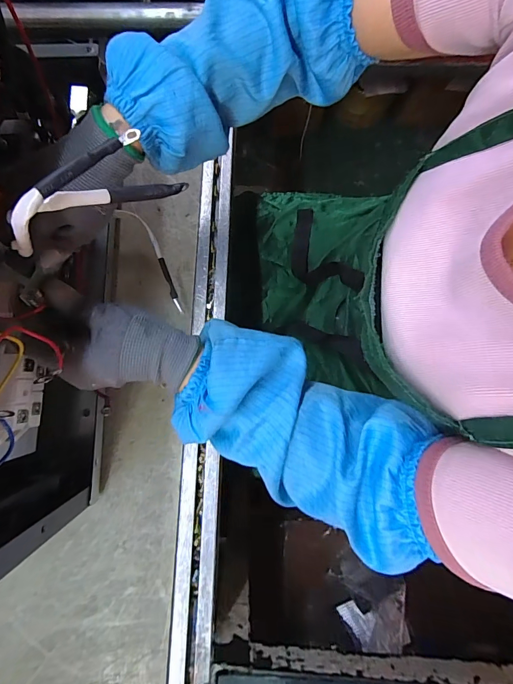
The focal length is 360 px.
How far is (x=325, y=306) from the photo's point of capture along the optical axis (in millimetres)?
498

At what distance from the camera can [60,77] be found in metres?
0.391

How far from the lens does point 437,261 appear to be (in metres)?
0.239

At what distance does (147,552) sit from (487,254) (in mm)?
419

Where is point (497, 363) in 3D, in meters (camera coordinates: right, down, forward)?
(0.126, 0.008, 0.205)

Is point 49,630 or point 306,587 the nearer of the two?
point 49,630

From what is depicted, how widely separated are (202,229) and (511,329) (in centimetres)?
36.0

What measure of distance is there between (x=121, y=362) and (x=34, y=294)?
0.287 ft

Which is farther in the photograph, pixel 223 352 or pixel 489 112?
pixel 223 352

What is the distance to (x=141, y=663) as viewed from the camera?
16.09 inches

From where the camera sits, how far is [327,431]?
295 mm

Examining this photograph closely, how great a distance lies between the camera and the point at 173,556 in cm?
42.1

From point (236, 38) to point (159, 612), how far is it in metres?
0.530

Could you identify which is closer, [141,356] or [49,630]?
[141,356]

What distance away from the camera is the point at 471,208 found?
0.706ft

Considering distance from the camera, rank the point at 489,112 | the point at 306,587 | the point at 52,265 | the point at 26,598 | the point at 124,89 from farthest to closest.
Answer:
the point at 306,587, the point at 26,598, the point at 52,265, the point at 124,89, the point at 489,112

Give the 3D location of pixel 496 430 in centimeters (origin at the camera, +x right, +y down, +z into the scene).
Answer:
(12.6, 4.3, 21.2)

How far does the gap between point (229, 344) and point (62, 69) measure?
408 mm

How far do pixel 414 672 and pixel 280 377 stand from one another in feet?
1.053

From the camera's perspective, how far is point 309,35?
8.96 inches

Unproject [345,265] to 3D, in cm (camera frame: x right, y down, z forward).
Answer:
(12.0, -11.0, 49.5)

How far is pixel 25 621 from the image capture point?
1.327 feet

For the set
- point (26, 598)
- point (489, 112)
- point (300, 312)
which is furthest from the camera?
point (300, 312)
